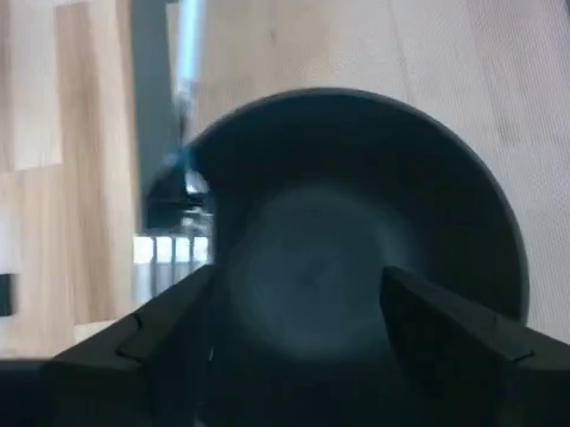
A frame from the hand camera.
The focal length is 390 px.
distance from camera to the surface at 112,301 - 221 mm
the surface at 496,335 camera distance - 67 mm
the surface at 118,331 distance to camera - 65 mm
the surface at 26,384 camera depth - 34 mm
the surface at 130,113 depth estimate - 238 mm
